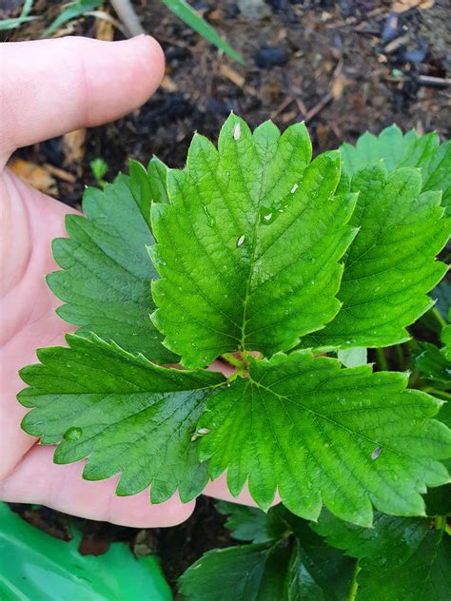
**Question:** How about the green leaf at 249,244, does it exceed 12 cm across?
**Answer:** no

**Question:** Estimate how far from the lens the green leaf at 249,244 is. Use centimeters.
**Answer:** 26.4 cm

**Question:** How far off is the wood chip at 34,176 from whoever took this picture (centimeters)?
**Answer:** 38.2 cm

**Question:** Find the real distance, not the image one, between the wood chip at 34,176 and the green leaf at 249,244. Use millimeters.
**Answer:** 147 mm

